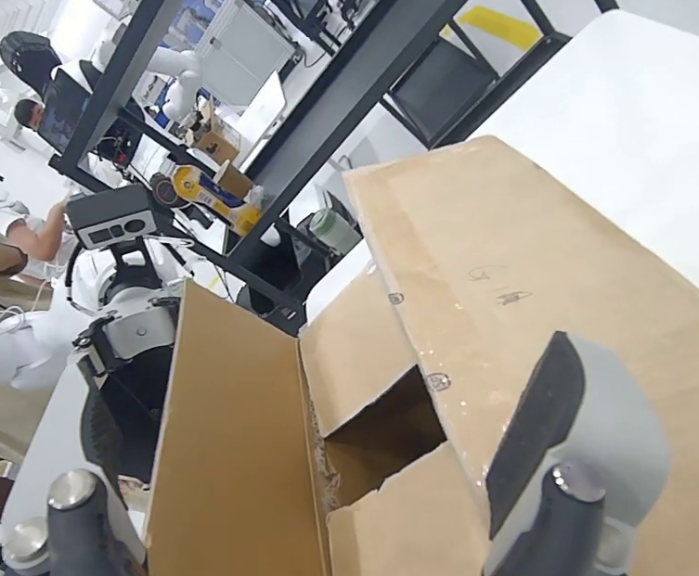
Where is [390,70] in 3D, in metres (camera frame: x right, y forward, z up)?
(0.063, 0.758, 0.347)

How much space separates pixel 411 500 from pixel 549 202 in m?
0.180

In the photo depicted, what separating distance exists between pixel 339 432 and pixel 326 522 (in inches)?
2.57

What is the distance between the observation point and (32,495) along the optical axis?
3.05 inches

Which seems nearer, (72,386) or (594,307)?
(72,386)

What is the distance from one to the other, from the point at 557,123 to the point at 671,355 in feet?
1.473

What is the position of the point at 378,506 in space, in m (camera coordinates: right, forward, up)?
(0.015, 0.243, -0.124)

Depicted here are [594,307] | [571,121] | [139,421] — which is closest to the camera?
[594,307]

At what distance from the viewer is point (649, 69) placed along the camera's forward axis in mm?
481

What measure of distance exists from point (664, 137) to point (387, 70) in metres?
0.453

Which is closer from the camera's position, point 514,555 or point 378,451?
point 514,555

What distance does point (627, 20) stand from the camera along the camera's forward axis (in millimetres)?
542

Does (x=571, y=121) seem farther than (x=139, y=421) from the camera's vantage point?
No

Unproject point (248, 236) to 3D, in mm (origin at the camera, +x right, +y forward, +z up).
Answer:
(-194, 847, 82)

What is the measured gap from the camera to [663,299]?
18.6cm

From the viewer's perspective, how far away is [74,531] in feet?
0.221

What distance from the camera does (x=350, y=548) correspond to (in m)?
0.241

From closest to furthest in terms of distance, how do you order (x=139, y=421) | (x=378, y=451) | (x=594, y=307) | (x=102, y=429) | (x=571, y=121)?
(x=102, y=429) < (x=594, y=307) < (x=378, y=451) < (x=571, y=121) < (x=139, y=421)

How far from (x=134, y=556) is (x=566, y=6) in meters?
2.241

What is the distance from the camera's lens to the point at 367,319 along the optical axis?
34.6cm

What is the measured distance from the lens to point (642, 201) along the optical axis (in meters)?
0.410

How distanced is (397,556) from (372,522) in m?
0.026

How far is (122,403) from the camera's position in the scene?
90.7cm
